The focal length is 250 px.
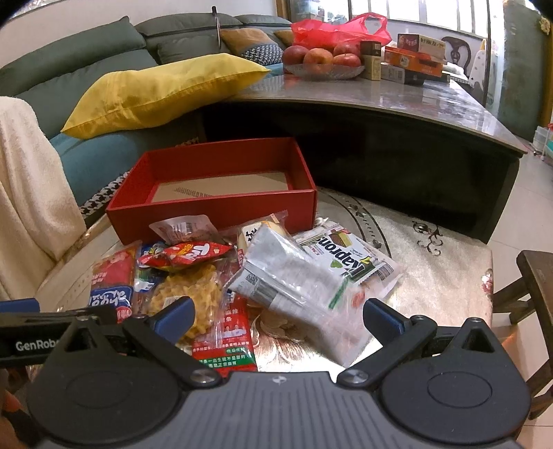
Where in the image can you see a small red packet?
(187, 254)

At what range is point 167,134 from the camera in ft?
1.531

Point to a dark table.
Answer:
(397, 104)

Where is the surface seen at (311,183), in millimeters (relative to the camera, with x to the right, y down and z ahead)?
(45, -73, 324)

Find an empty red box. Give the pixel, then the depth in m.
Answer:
(214, 214), 0.319 m

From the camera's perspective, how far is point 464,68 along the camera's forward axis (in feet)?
7.022

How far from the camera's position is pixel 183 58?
105.4 cm

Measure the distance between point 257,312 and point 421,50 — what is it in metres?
0.754

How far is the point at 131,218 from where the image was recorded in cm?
30.7

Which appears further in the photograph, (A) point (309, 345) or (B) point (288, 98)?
(B) point (288, 98)

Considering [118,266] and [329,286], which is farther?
[118,266]

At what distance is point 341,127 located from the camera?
37.3 centimetres

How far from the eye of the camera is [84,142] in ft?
1.174

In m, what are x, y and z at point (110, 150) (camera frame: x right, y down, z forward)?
(-0.299, -0.161, 0.374)

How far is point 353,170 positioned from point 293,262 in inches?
10.29

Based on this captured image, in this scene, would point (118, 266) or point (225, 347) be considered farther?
point (118, 266)

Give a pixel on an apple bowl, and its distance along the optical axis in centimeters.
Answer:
[323, 60], 53.5 centimeters

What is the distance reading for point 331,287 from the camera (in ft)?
0.730

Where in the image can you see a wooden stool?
[532,294]

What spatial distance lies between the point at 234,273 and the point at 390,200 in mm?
301

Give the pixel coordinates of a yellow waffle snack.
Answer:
(194,297)

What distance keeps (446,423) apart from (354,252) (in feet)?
0.779

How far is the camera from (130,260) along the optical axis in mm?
291
